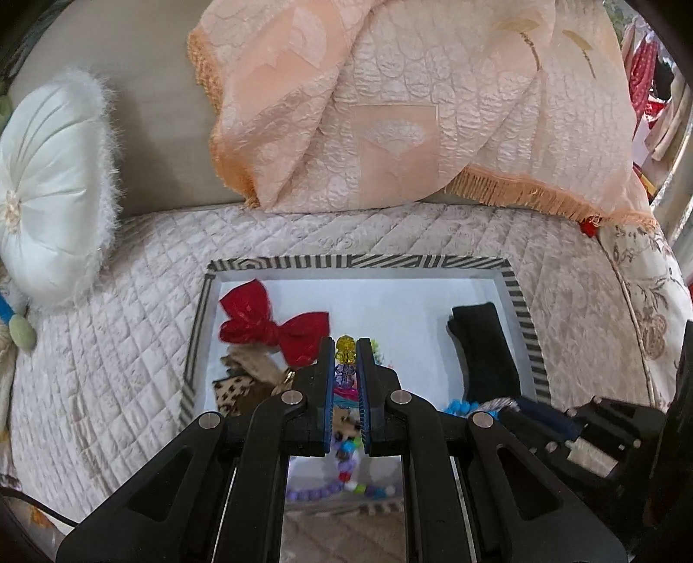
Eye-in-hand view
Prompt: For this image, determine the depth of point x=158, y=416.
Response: Approx. 20.0 cm.

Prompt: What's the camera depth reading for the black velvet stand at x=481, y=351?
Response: Approx. 21.1 cm.

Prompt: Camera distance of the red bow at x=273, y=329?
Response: Approx. 23.1 cm.

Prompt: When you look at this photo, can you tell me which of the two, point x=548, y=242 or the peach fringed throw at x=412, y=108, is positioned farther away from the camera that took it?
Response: Point x=548, y=242.

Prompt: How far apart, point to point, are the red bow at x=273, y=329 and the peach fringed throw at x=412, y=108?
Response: Approx. 27.3 cm.

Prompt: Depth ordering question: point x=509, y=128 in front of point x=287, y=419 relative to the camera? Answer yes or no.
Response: No.

